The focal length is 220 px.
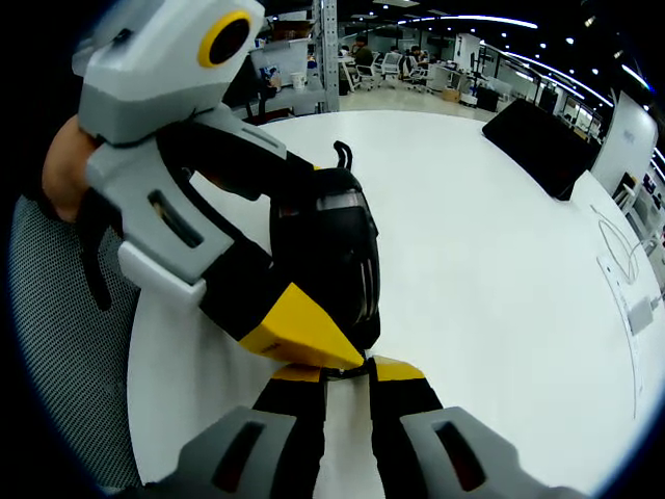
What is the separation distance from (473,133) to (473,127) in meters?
0.054

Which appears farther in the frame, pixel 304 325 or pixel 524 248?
pixel 524 248

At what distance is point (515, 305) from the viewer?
0.136m

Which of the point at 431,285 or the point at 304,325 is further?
the point at 431,285

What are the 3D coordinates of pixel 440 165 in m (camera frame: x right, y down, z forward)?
(0.131, -0.118, 0.253)

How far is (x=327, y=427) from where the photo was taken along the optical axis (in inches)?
3.91

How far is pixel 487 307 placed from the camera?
0.453 feet

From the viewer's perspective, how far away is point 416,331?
0.133 meters

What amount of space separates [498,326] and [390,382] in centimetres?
10.9

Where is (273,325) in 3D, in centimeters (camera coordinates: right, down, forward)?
(-2.1, 2.3, 6.6)

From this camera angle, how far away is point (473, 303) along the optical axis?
141mm

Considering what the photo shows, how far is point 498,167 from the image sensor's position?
0.262 meters

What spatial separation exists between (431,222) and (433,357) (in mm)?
120

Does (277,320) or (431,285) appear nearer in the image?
(277,320)

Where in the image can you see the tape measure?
(333, 251)

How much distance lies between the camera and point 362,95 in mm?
3041

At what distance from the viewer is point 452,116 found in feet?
1.321
